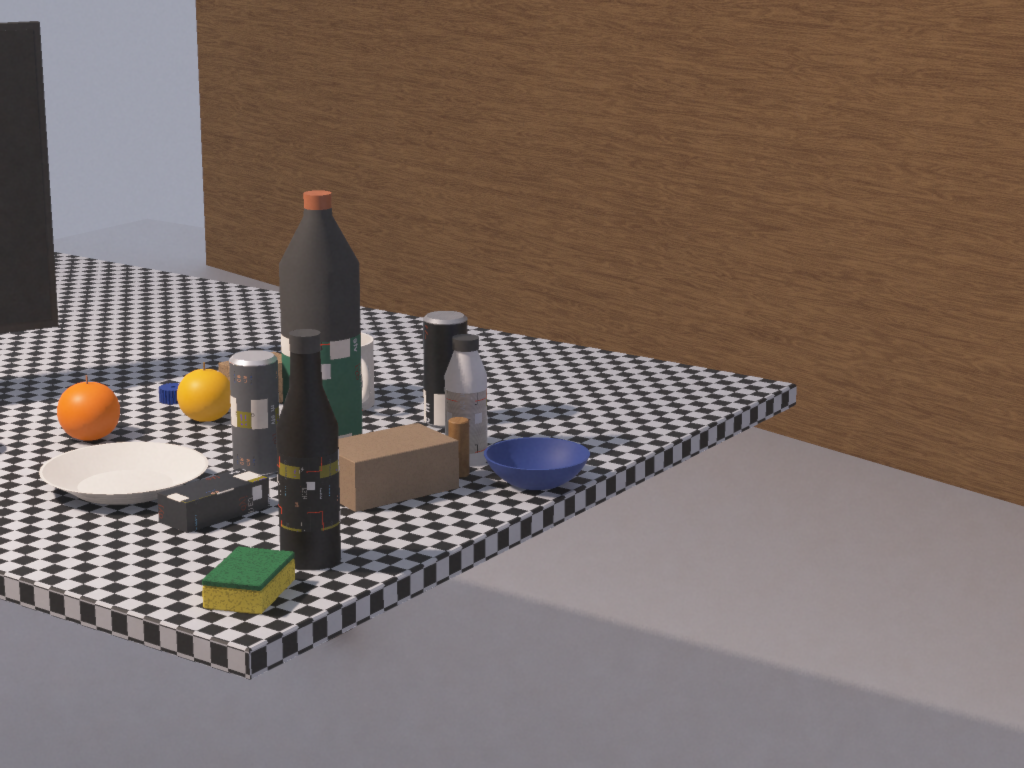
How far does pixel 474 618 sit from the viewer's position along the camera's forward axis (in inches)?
166.50

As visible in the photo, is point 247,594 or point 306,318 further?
point 306,318

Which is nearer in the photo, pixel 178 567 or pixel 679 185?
pixel 178 567

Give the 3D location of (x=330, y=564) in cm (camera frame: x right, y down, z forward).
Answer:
(-17.7, 17.6, 195.4)

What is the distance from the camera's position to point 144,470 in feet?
7.307

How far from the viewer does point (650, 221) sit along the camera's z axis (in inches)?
224.53

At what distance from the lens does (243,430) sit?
219.9cm

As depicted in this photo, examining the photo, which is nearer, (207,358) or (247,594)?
(247,594)

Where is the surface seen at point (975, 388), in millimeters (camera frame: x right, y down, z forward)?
(1149, 11, 4961)

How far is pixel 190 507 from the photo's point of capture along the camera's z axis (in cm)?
204.1

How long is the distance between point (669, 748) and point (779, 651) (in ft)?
1.666

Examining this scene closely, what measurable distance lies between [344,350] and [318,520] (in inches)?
12.00

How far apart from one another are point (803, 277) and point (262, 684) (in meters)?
2.079

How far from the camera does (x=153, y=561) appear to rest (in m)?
1.969

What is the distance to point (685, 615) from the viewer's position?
13.935 feet

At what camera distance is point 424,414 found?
2.405 m

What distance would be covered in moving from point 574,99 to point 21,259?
3571 millimetres
